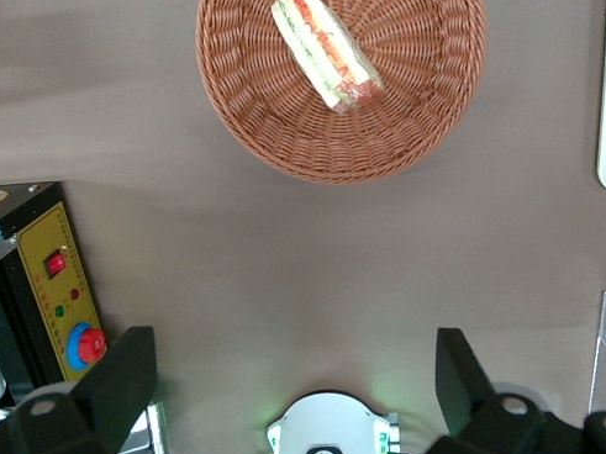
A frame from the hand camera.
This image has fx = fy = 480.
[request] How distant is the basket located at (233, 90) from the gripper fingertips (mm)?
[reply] 403 millimeters
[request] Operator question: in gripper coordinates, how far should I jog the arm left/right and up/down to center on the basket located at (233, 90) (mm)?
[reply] left by 97 millimeters / up by 90 millimeters
